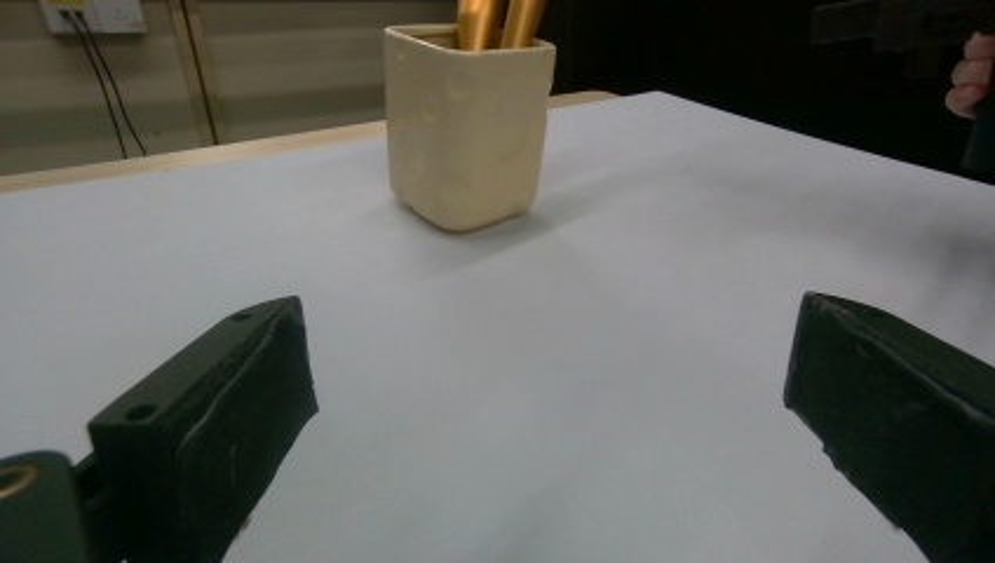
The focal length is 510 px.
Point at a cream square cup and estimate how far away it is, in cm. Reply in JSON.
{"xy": [468, 99], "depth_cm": 27.0}
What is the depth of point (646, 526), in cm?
17.0
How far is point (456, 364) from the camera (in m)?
0.226
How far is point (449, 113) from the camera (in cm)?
27.5
